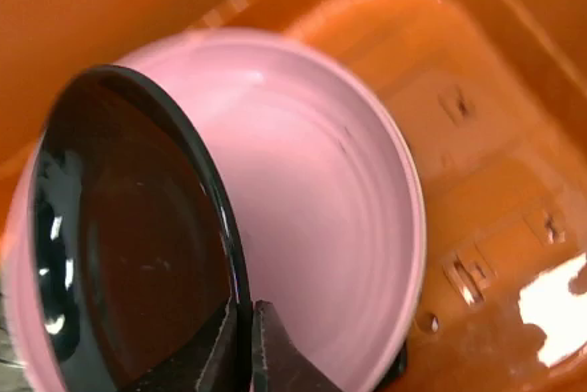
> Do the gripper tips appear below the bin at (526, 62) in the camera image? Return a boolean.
True.
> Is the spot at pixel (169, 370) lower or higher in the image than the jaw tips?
In the image, the spot at pixel (169, 370) appears lower than the jaw tips.
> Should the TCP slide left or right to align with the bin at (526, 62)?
Confirmed: right.
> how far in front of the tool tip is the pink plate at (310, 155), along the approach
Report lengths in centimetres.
About 9.2 cm.
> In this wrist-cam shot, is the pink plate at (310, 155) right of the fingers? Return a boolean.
true
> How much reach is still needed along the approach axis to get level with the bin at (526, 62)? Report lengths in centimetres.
14.7 cm or so.
